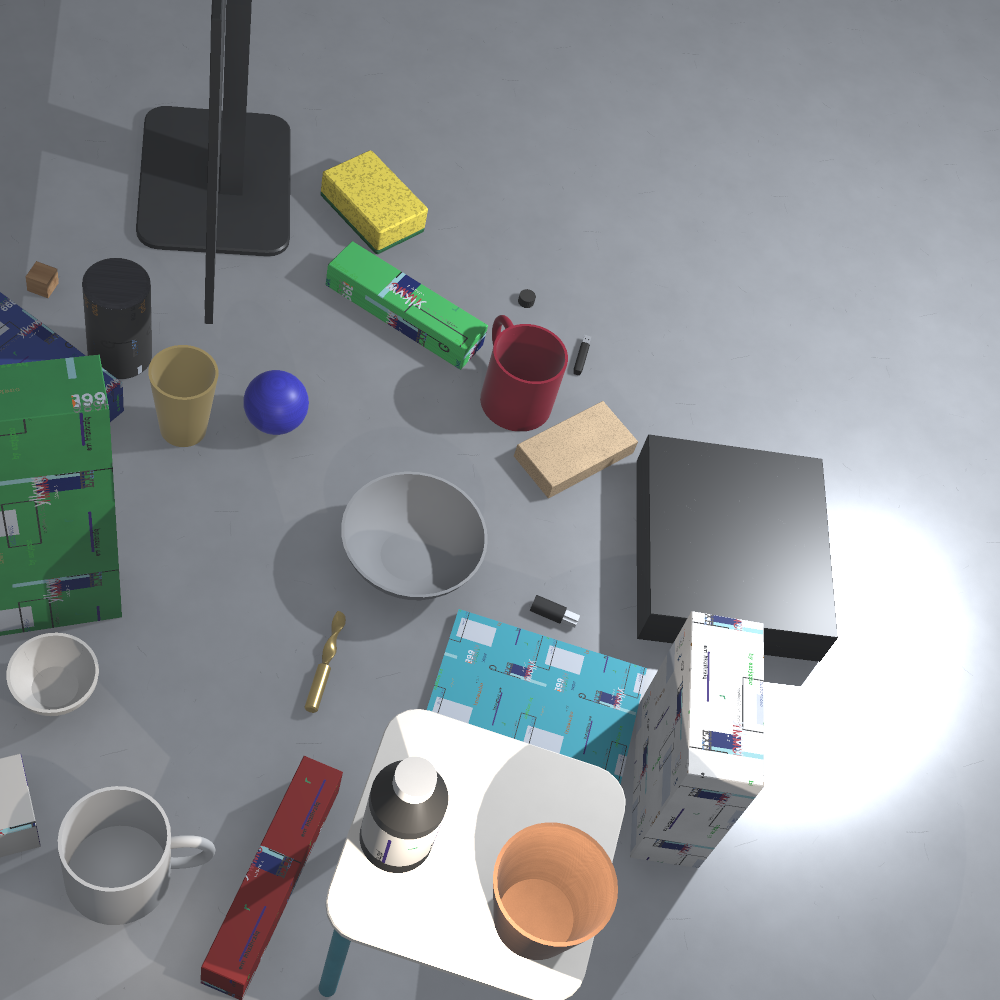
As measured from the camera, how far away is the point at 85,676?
55.72 inches

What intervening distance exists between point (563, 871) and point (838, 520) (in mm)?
659

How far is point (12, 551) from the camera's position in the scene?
51.94 inches

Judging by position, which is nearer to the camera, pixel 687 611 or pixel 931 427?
pixel 687 611

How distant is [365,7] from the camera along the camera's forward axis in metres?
2.00

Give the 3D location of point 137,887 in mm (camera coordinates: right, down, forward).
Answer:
(-293, 313, 1249)

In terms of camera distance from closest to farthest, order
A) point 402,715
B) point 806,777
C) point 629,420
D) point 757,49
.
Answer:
point 402,715 → point 806,777 → point 629,420 → point 757,49

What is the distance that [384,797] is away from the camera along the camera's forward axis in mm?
1095

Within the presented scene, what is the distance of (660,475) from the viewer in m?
1.60

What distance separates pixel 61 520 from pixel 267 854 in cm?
33.2

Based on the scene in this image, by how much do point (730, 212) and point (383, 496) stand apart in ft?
2.09

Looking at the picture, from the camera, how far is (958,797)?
1515 millimetres

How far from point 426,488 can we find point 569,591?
0.586 feet

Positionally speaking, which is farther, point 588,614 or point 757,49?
point 757,49

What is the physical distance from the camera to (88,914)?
1.30 m

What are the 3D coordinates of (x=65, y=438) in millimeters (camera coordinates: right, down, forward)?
(-339, -48, 1205)

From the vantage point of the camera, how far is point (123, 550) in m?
1.50

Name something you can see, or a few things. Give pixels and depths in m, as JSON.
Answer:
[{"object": "ball", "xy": [276, 402], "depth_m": 1.558}, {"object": "bottle", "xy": [403, 815], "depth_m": 1.090}]
